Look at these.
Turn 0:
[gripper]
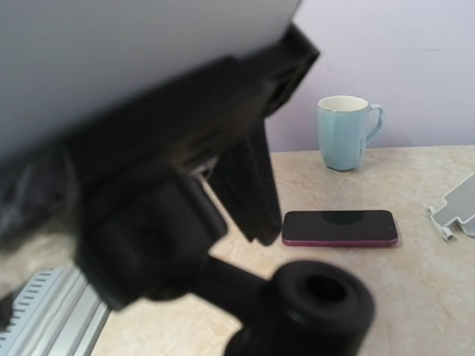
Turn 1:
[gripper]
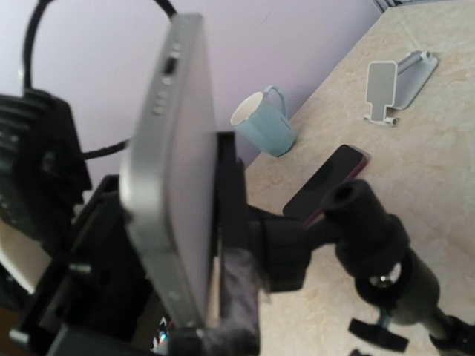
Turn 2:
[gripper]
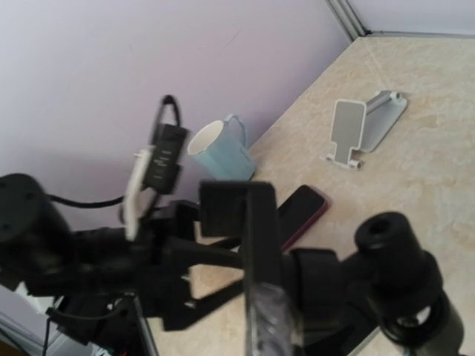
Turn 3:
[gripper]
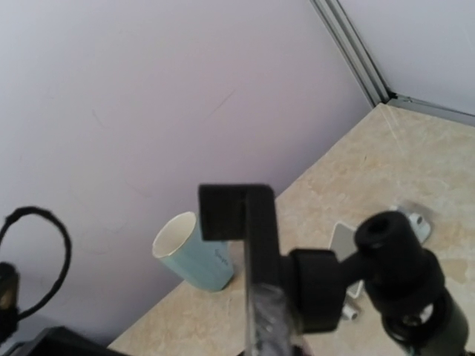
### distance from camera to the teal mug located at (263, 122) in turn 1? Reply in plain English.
The teal mug located at (263, 122) in turn 1 sits about 66.5 centimeters away.

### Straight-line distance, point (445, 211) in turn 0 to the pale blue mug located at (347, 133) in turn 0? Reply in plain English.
roughly 19.4 centimeters

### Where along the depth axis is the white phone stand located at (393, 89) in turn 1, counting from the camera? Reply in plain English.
Looks like 51.9 centimeters.

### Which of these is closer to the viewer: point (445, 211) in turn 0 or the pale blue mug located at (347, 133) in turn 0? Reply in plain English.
Point (445, 211) in turn 0 is the nearer one.

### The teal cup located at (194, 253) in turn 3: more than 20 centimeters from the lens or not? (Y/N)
Y

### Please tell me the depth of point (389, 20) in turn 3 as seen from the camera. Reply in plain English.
It's 53.0 centimeters away.

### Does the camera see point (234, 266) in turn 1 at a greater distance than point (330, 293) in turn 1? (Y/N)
N

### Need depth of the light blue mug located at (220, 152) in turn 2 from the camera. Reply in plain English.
Around 63.4 centimeters.

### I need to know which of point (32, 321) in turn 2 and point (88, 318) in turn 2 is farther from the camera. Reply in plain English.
My answer is point (32, 321) in turn 2.

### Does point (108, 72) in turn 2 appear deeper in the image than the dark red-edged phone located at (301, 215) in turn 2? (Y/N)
Y

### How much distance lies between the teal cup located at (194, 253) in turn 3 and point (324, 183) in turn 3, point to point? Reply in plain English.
The distance is about 23.6 centimeters.

